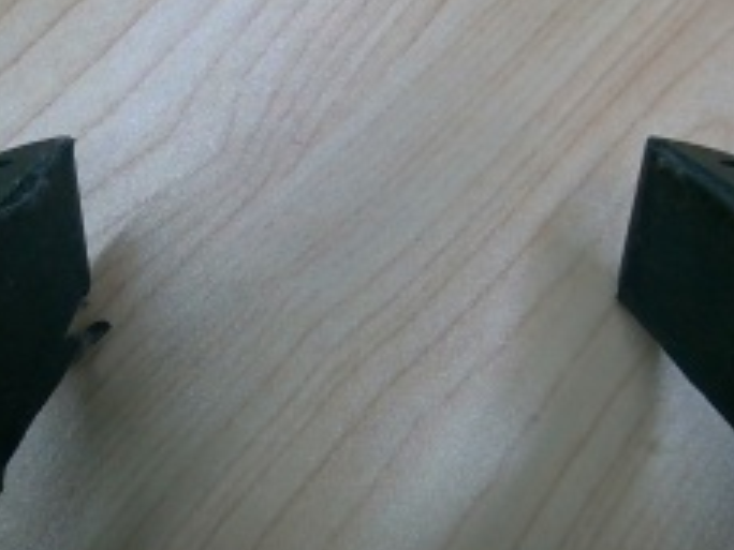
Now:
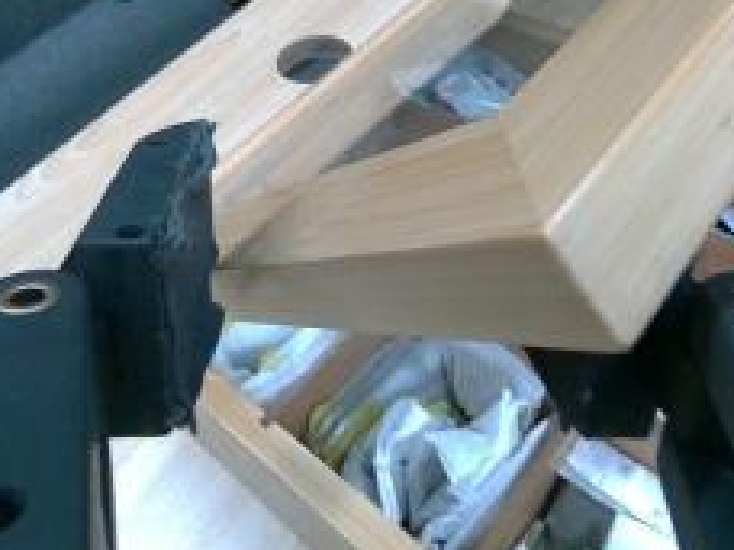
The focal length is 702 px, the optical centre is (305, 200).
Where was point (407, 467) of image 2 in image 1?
out of view
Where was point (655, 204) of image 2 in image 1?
moved
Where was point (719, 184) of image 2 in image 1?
moved
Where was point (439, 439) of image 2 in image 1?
out of view
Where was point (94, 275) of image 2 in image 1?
on the gripper
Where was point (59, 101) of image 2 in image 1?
out of view
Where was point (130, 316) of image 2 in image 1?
on the gripper
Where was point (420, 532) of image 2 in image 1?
out of view
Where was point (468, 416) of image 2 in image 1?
out of view
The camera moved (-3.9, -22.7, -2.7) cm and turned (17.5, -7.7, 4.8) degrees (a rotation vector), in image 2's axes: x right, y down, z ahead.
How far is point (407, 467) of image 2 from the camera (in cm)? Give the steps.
In image 1: out of view, so can't triangulate
Estimated depth ~ 20.8 cm
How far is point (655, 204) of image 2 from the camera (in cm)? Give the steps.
In image 1: it moved, so can't triangulate
Estimated depth ~ 6.8 cm
